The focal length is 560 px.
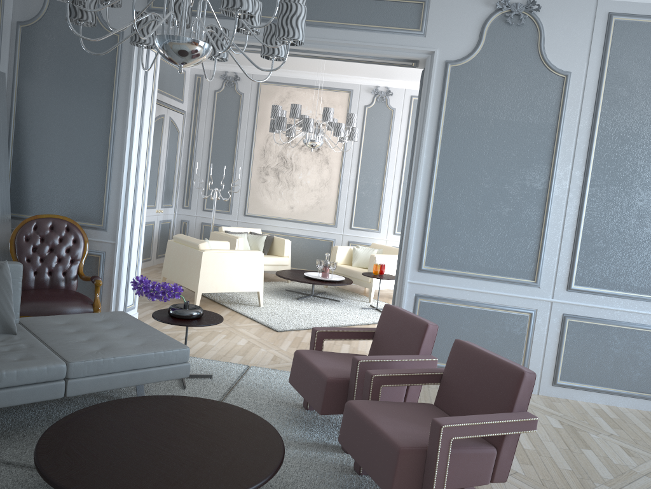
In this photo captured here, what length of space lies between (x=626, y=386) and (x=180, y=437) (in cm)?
310

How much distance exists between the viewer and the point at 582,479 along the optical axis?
2.70 m

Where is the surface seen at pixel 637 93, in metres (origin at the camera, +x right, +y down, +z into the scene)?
(2.04, -0.92, 3.69)

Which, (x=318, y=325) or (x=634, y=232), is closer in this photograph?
(x=634, y=232)

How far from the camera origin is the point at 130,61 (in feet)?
13.3

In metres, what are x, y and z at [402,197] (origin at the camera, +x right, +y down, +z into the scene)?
(1.02, -0.50, 7.50)

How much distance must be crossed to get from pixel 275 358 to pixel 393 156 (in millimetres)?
4161

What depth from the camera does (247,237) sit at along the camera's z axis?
718 centimetres

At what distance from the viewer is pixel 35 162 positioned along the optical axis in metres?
4.18

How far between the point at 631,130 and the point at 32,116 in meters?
4.21

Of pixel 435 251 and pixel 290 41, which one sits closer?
pixel 290 41

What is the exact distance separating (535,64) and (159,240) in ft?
17.1

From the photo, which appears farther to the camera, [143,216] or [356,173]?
[356,173]

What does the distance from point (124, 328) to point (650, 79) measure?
11.8 ft

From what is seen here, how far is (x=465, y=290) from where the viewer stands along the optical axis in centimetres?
388

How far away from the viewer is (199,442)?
6.91 feet

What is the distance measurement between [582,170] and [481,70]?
94cm

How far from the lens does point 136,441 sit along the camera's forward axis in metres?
2.06

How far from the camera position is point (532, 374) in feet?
7.17

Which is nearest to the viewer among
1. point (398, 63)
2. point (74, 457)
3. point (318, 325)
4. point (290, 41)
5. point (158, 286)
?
point (74, 457)

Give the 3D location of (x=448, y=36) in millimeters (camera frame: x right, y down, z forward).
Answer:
(828, -1331, 3794)

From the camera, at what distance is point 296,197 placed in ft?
25.1

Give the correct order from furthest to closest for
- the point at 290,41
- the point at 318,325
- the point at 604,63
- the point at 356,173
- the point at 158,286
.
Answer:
the point at 356,173 > the point at 318,325 > the point at 604,63 > the point at 158,286 > the point at 290,41
